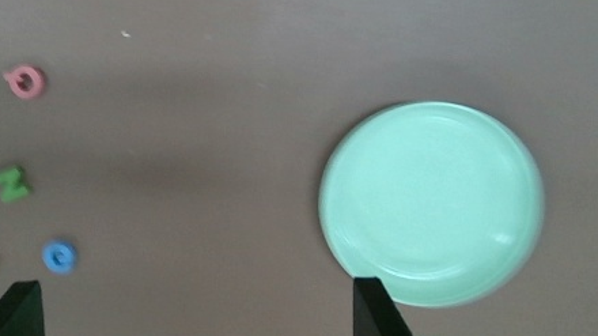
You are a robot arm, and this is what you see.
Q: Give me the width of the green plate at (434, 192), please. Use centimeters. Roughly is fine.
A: I'd put it at 21 cm.
